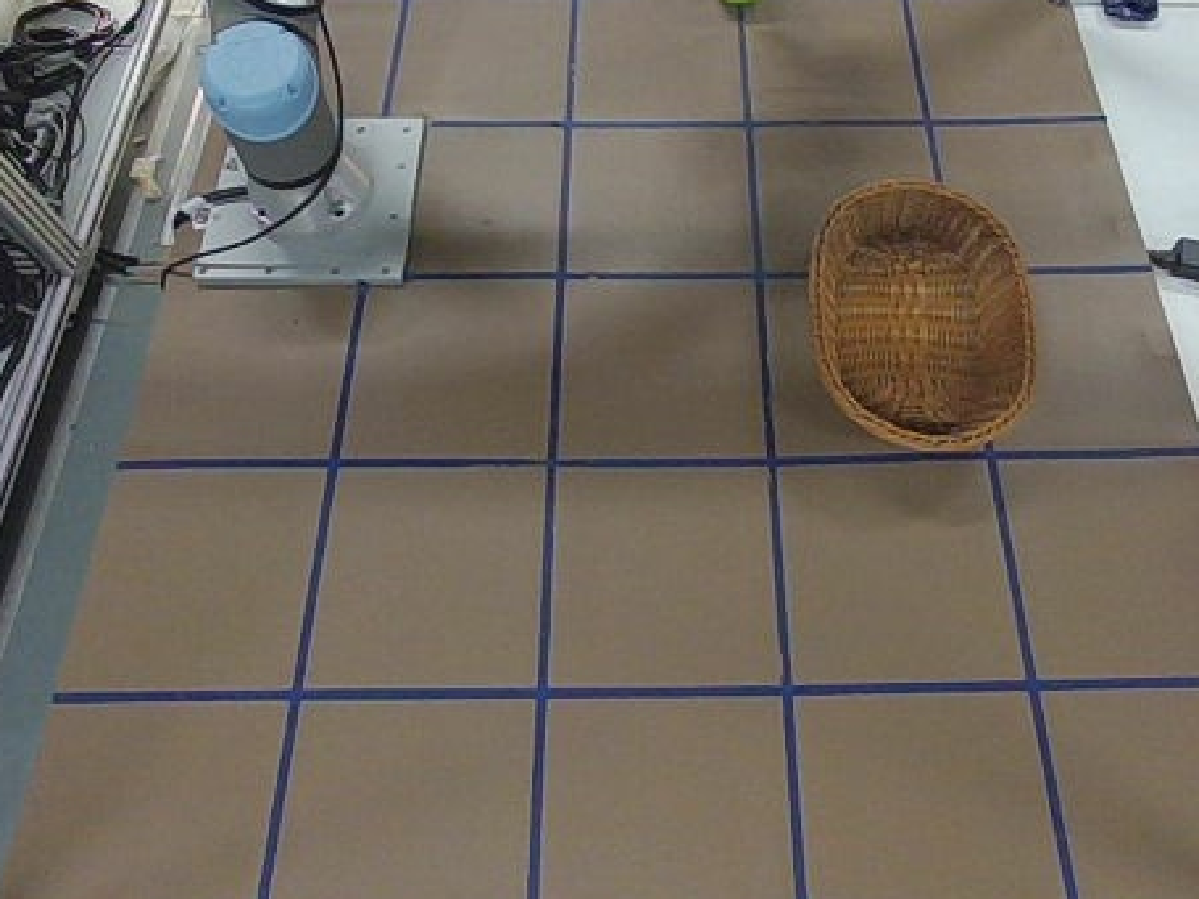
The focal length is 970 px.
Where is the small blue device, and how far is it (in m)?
(1121, 3), 1.490 m
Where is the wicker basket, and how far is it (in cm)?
(923, 312), 112.8 cm
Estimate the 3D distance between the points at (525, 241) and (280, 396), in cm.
33.8
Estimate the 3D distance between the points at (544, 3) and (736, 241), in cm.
48.9
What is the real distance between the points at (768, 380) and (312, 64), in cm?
60.7
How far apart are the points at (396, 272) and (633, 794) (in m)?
0.642
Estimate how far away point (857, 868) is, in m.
0.869
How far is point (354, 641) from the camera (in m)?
0.970
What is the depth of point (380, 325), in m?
1.148
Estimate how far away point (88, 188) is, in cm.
206.7
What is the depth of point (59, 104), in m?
2.144
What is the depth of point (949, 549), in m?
1.010
